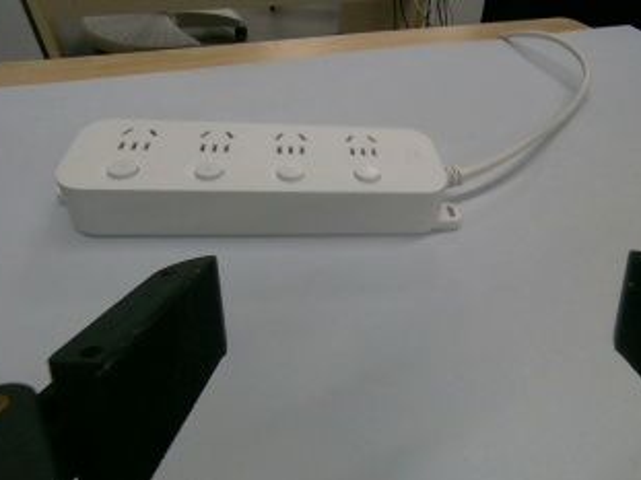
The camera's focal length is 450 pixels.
* **depth at the power strip at (159, 178):** 225 millimetres.
* **range the power strip at (159, 178) to the round button at (122, 169):** 18 millimetres.
* **the power strip at (159, 178) longest dimension:** 199 millimetres.
* **camera range to the round button at (122, 169):** 222 millimetres.
